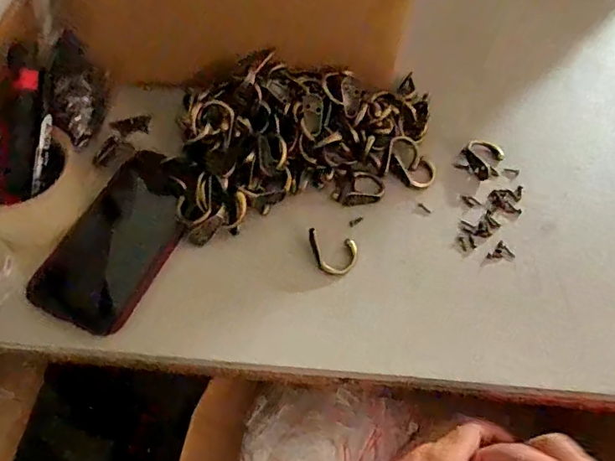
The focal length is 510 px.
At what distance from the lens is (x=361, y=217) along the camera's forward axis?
0.441m

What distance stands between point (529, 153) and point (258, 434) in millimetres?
377

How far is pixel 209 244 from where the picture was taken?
1.392 ft

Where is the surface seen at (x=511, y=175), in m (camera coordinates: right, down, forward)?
(0.190, -0.051, 0.471)

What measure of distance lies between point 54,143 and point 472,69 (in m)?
0.406

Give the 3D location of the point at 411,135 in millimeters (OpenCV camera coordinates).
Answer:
(98, -89, 475)

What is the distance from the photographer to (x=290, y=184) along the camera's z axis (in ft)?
1.448

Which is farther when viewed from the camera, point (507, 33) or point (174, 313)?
point (507, 33)

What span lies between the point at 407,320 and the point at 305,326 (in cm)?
8.0

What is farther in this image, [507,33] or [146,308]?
[507,33]

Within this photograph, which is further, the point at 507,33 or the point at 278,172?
the point at 507,33

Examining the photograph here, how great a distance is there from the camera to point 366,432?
19.74 inches

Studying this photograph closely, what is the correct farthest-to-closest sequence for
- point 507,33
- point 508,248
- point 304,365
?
point 507,33, point 508,248, point 304,365

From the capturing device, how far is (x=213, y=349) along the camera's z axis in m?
0.394

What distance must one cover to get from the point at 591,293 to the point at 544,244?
0.053 m

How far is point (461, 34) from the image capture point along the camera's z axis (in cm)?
53.4

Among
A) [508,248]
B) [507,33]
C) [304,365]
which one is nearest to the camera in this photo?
[304,365]

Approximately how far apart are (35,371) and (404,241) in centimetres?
33.8

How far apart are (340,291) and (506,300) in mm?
134

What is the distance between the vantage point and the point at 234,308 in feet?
1.334

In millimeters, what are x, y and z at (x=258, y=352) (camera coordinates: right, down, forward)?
(-38, 94, 392)

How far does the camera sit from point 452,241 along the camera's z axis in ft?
1.415

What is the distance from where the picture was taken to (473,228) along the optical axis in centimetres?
44.0
